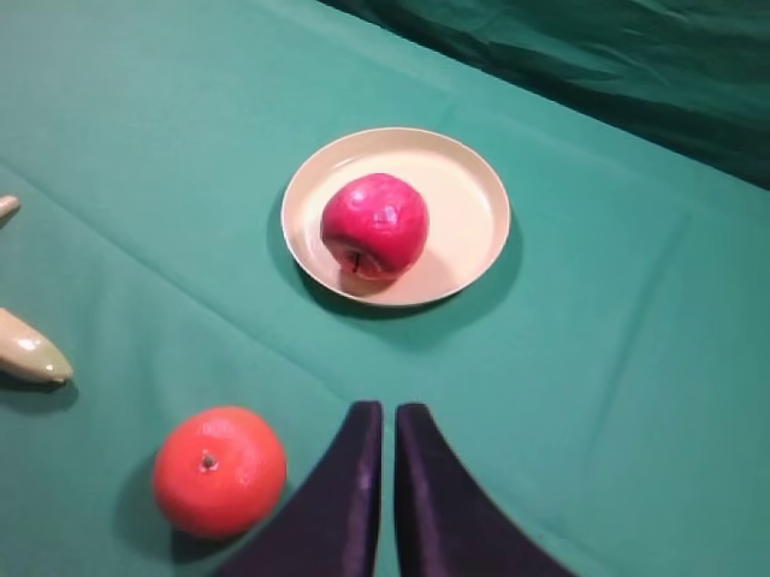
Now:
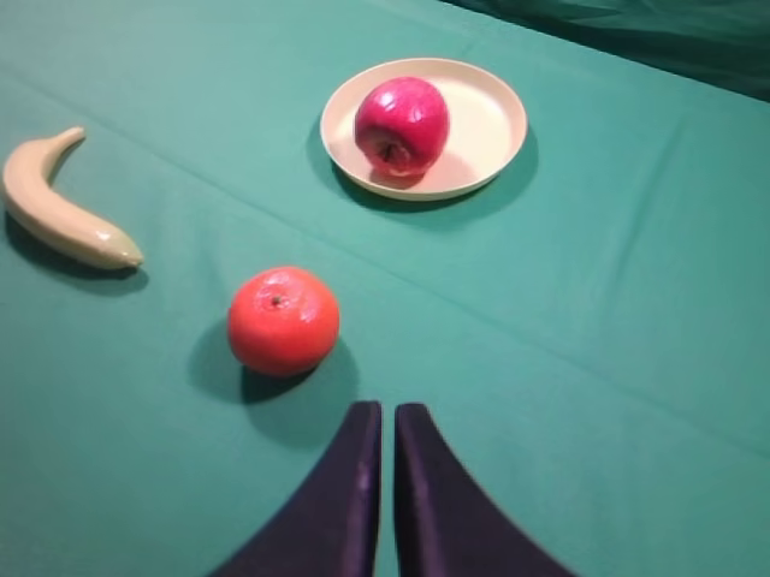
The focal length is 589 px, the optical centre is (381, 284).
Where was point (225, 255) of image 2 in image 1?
[167, 367]
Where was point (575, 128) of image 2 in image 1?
[564, 218]
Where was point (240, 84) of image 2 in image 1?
[198, 140]
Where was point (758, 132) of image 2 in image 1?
out of view
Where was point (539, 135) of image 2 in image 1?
[525, 225]
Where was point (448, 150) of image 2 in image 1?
[423, 244]
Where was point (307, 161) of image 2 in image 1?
[267, 247]
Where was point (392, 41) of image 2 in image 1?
[373, 93]
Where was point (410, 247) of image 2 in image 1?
[373, 363]
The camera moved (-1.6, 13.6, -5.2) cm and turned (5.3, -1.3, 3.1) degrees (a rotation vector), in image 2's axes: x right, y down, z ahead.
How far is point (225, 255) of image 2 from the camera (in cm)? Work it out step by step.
In image 1: (167, 367)
Lens distortion: small
Corrected for the turn = (167, 367) rotated by (-5.3, 1.3, -3.1) degrees = (185, 434)
Parallax in y = 434 - 255 = 179 px
Pixels from centre = 434 - 284 = 150 px
Depth = (focal length * move down - pixels from centre * move ahead) / parallax = (589 * 13.6 - 150 * (-5.2)) / 179 = (8010.4 - (-780)) / 179 = 8790.4 / 179 = 49.1 cm
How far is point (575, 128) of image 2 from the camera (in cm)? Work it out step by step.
In image 1: (564, 218)
Lens distortion: small
Corrected for the turn = (564, 218) rotated by (-5.3, 1.3, -3.1) degrees = (575, 262)
Parallax in y = 262 - 128 = 134 px
Pixels from centre = 262 - 284 = -22 px
Depth = (focal length * move down - pixels from centre * move ahead) / parallax = (589 * 13.6 - (-22) * (-5.2)) / 134 = (8010.4 - 114.4) / 134 = 7896 / 134 = 58.9 cm
